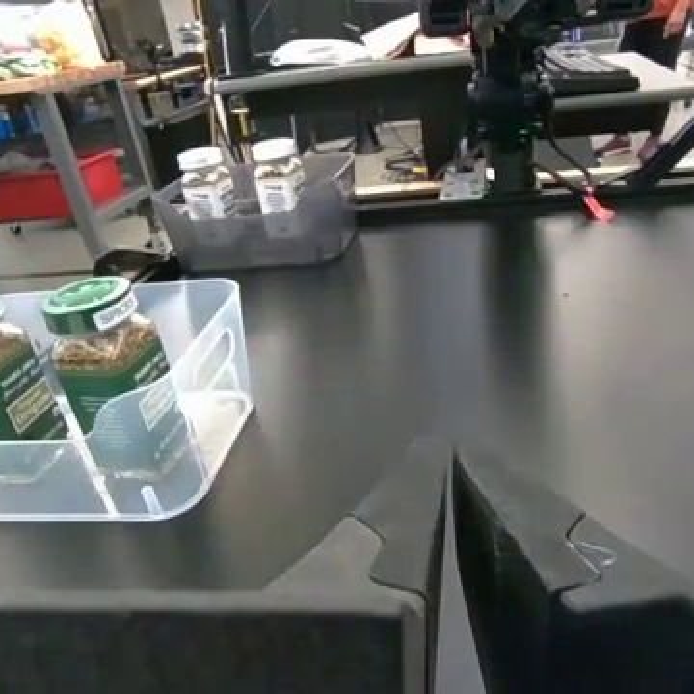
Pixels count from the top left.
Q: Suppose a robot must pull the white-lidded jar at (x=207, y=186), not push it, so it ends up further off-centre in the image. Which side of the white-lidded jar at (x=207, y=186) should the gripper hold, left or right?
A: left
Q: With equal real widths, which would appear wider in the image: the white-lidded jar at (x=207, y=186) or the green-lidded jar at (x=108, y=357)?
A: the green-lidded jar
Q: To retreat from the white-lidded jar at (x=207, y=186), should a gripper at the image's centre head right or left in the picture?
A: right
